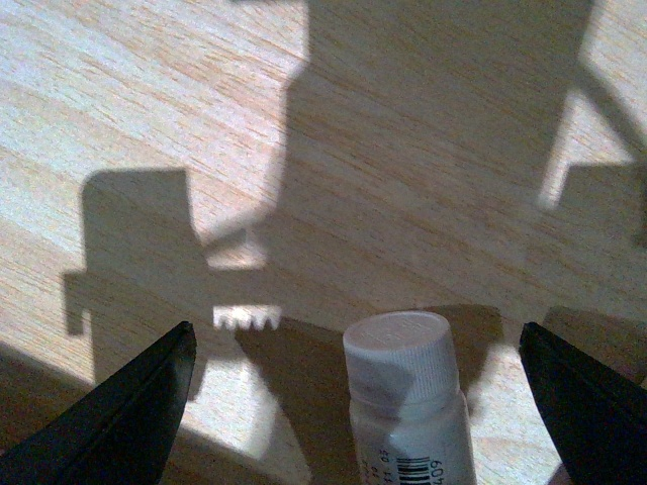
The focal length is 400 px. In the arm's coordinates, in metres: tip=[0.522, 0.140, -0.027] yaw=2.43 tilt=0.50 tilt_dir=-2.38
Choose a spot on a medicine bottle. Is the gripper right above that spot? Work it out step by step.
Medicine bottle: pixel (409, 423)
Going straight down, the gripper lands at: (352, 332)
Gap right in the picture ≈ 0.013 m
Gap up in the picture ≈ -0.020 m
Picture right, in the arm's axes = (cos(yaw), sin(yaw)) = (cos(2.43), sin(2.43)) = (-0.757, 0.653)
Picture up, in the arm's axes = (-sin(yaw), cos(yaw)) = (-0.653, -0.757)
Move = gap right · picture right + gap up · picture up = 0.013 · (-0.757, 0.653) + (-0.020) · (-0.653, -0.757) = (0.003, 0.024) m
New position = tip + move = (0.522, 0.140) + (0.003, 0.024) = (0.525, 0.164) m
Distance to move = √(0.003² + 0.024²) = 0.024 m
Lined up (within 0.02 m)? 0.024 ≥ 0.02, so no
